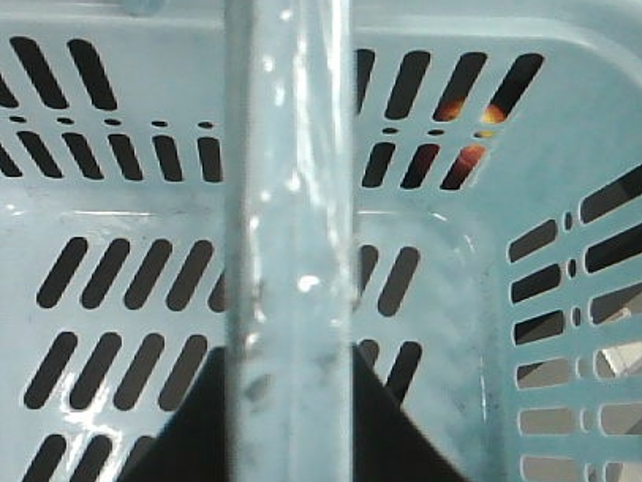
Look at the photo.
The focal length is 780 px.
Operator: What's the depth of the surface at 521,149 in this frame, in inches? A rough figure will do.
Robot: About 11 inches
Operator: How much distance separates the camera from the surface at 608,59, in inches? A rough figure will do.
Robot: About 9 inches
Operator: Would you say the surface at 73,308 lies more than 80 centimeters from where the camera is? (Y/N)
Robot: N
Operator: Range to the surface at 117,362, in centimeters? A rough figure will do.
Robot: About 32 centimeters
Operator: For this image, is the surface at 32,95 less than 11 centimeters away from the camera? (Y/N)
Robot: N
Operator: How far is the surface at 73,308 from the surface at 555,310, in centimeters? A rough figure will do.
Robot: About 19 centimeters
